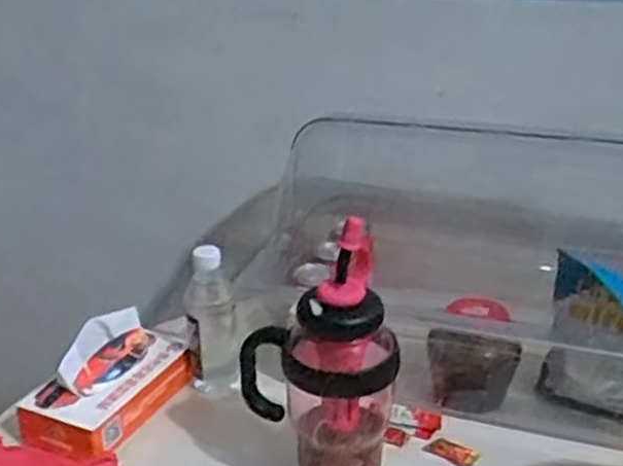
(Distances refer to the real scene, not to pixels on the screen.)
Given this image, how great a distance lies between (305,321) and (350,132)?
331 millimetres

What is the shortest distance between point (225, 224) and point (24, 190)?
36.4 cm

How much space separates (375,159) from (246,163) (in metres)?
0.30

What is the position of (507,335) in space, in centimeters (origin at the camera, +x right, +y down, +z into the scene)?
(20.5, 10.8, 85.0)

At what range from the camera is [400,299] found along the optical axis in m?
1.22

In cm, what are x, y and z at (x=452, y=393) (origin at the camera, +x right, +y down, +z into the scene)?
(17.2, 19.6, 98.1)

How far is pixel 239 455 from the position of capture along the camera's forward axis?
88.8 cm

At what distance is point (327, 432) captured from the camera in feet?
2.52

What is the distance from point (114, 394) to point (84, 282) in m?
0.61

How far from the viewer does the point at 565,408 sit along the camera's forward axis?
941 mm

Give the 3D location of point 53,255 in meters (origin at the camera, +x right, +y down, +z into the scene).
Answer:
(-0.475, 0.041, 1.461)

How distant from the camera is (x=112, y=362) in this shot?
93.1 cm

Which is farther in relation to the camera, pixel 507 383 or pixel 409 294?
pixel 409 294

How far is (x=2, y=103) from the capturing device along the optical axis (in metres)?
1.29

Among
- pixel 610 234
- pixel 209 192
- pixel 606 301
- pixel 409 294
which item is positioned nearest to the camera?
pixel 606 301

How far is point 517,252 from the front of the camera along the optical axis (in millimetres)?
1140

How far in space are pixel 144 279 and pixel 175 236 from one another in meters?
0.13

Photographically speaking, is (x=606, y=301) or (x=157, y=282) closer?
(x=606, y=301)

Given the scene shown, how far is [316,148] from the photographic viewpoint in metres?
1.06

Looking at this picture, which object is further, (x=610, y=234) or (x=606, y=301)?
(x=610, y=234)

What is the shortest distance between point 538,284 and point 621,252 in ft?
0.39

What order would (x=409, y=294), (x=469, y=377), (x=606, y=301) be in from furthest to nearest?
(x=409, y=294), (x=469, y=377), (x=606, y=301)

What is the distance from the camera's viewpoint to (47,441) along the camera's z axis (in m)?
0.87
